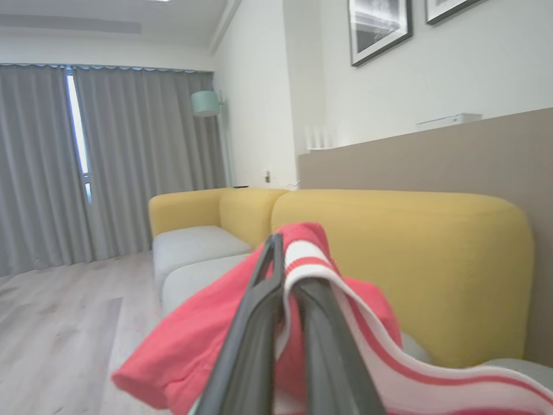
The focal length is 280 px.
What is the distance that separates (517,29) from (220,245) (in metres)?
1.69

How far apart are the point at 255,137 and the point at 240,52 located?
2.601ft

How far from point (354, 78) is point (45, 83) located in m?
3.05

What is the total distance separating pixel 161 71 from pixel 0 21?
1407 mm

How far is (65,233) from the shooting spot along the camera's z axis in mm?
2974

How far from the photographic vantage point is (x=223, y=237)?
2.03 m

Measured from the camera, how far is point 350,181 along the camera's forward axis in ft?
4.66

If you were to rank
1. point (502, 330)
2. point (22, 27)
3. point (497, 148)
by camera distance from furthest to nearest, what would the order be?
point (22, 27) > point (497, 148) > point (502, 330)

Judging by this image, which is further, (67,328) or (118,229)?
(118,229)

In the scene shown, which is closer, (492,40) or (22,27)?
(492,40)

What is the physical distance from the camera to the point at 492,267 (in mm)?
617

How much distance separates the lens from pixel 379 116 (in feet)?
5.03

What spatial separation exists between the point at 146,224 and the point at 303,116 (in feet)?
7.65

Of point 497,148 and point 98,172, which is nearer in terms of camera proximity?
point 497,148

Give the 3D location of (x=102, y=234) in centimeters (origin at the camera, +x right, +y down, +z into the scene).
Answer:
(-189.4, 29.4, 309.5)

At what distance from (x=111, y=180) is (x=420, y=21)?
3139mm

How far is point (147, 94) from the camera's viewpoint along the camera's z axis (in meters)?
3.24

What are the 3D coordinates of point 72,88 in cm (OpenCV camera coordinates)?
(-209.9, -122.9, 295.0)

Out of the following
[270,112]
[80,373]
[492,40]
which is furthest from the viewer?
[270,112]

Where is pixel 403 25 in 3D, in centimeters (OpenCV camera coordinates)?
(58.6, -84.1, 129.0)

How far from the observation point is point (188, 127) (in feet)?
11.26

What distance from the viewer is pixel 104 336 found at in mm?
1475

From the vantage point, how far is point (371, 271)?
34.27 inches
